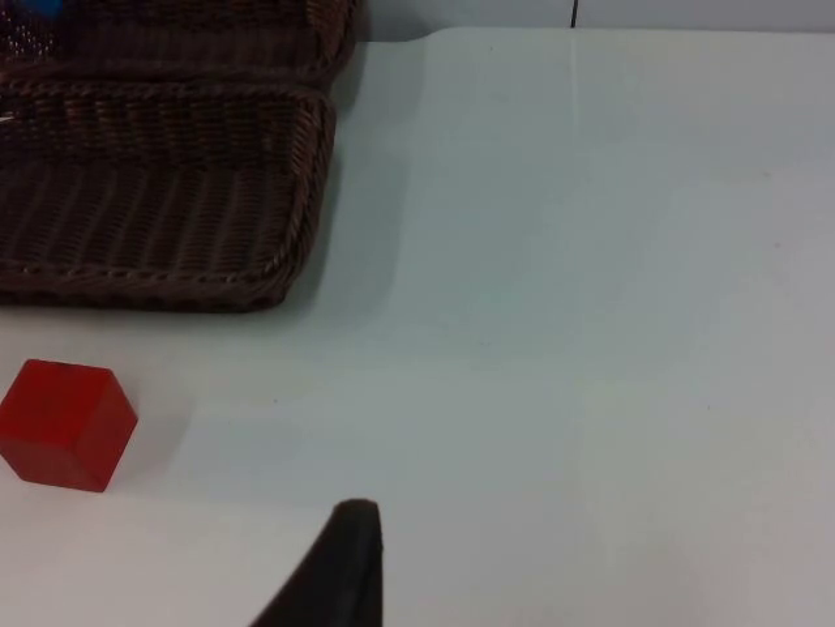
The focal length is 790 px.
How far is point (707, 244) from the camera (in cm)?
53.9
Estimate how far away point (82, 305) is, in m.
0.502
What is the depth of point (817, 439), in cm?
44.0
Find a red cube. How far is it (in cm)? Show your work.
Location: (65, 423)
Endpoints: (59, 486), (75, 365)
Size in pixels = √((75 − 59)² + (486 − 365)²) = 122 px
Physical size ≈ 6.5 cm
Depth = focal length × physical size / size in pixels = 790 × 6.5 / 122 = 42.1 cm
